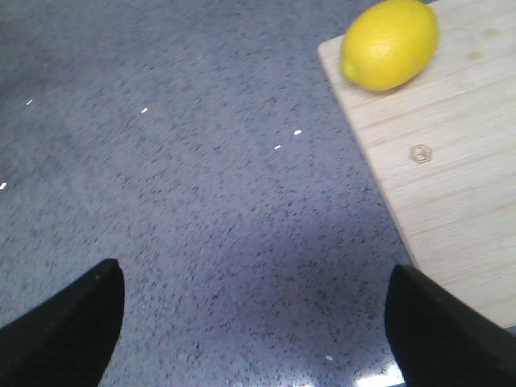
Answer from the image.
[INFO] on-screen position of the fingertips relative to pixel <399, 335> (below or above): above
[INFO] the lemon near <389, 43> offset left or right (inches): 4 right
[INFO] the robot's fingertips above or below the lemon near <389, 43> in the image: below
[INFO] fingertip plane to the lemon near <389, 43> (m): 0.22
